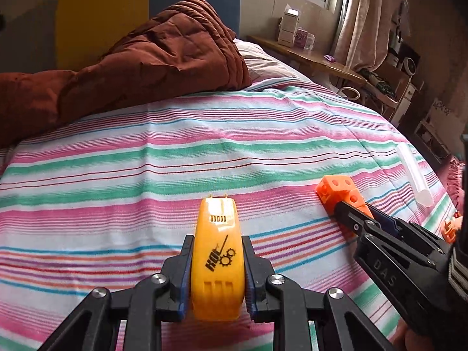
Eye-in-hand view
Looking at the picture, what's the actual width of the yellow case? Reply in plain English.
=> My estimate is 2.5 centimetres.
